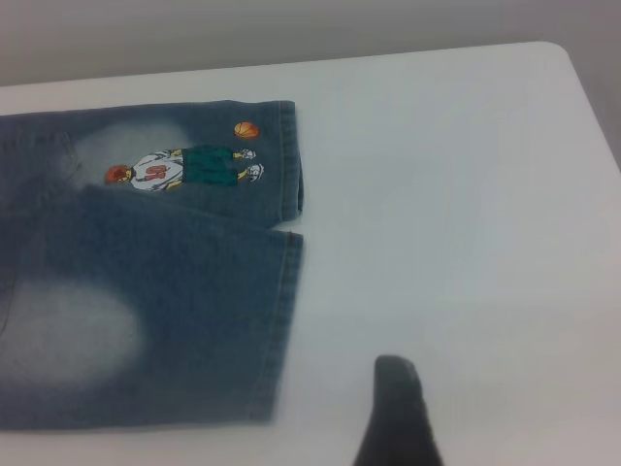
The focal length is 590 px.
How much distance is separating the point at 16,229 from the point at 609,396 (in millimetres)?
528

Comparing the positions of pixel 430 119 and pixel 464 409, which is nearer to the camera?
pixel 464 409

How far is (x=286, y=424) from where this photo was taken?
44.7 cm

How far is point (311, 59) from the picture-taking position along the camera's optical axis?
2.579ft

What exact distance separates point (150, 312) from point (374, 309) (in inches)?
7.52

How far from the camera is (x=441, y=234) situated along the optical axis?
1.790 ft

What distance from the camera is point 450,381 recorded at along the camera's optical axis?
45.4 centimetres

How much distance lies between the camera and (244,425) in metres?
0.45

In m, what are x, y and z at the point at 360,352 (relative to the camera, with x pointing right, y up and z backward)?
(0.045, -0.093, -0.478)

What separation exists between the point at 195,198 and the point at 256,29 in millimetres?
292

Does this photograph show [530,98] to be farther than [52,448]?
Yes

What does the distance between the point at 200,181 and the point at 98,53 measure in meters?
0.33

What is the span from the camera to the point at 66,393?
46.9 centimetres

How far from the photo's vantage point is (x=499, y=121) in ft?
2.08

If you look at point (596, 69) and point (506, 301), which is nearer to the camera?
point (506, 301)

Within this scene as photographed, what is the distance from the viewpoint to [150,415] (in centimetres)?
45.5

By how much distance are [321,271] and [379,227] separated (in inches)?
2.86

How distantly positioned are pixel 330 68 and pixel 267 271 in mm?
325

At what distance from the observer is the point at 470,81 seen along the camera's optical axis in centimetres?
68.5

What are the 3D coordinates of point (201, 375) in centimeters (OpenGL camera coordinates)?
(-8.3, -10.9, -47.1)

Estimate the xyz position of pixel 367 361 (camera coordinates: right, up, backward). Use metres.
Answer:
(0.050, -0.099, -0.473)
